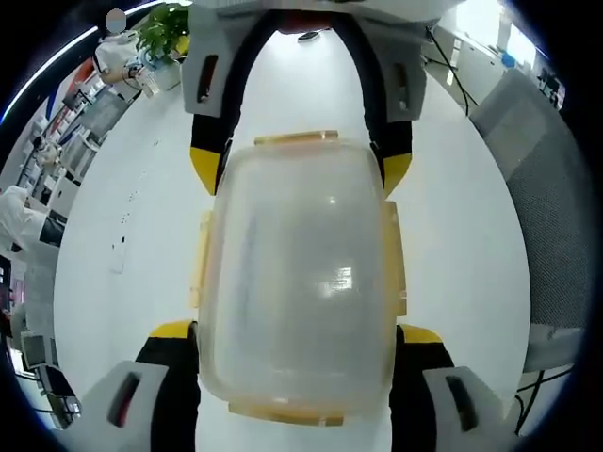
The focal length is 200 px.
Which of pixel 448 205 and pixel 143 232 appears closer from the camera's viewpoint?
pixel 448 205

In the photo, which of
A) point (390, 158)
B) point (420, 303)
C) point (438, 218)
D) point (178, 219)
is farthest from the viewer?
point (178, 219)

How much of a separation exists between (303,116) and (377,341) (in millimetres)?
278

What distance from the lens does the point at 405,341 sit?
7.6 centimetres

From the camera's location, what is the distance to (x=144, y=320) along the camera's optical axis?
0.582 feet

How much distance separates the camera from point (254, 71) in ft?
1.14

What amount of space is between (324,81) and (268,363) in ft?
1.34

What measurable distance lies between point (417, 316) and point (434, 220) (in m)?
0.10

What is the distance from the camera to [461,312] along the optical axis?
5.17 inches

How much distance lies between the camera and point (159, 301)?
0.602 feet

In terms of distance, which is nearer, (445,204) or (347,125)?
(445,204)

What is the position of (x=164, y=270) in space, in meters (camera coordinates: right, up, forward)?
(-0.161, -0.046, 0.197)

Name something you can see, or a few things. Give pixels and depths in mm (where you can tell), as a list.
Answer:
- white desk [122,188]
- container [300,278]: 149 mm
- latches [395,254]

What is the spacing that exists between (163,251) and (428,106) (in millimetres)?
448

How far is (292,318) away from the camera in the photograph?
0.14 m

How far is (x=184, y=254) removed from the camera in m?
0.20

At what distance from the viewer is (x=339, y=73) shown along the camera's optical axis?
0.29 m

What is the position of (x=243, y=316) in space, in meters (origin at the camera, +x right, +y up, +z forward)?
(-0.043, -0.066, 0.142)
